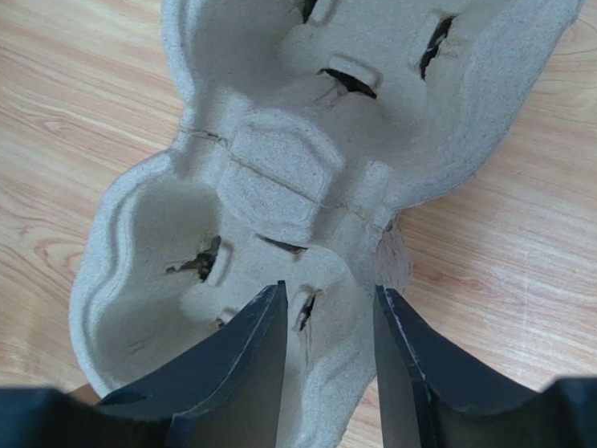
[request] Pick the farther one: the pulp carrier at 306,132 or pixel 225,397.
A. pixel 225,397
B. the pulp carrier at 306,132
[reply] B
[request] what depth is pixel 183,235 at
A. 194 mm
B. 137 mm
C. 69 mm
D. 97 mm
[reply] A
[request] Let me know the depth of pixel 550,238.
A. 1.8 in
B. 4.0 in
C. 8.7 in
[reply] C
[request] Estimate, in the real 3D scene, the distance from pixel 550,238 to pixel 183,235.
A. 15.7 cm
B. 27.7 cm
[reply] A
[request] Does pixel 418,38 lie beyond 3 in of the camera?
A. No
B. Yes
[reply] B
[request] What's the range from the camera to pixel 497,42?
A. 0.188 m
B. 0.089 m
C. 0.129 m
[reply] C
